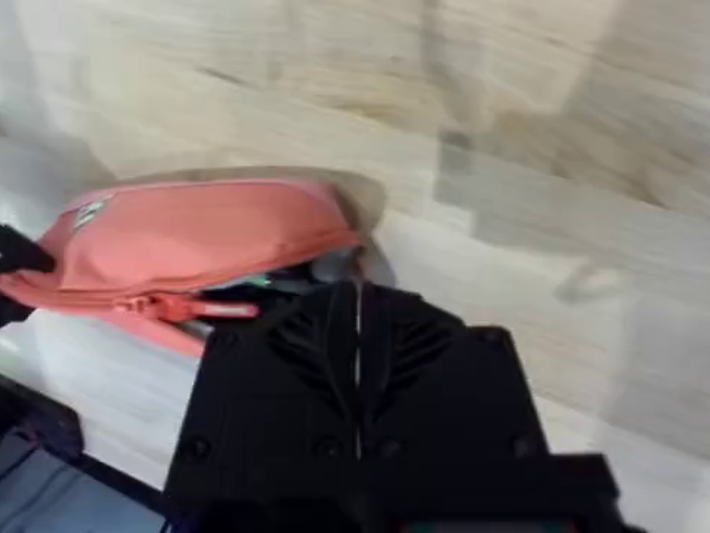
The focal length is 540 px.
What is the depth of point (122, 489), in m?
2.50
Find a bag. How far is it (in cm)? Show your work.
Location: (148, 243)
Edges: (174, 184), (181, 351)
Size in pixels = √((181 - 174)² + (351 - 184)²) = 167 px
True size ≈ 9.4 cm
Depth = focal length · true size / size in pixels = 540 · 9.4 / 167 = 30.4 cm
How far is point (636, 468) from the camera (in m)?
0.33
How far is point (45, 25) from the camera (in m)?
0.33
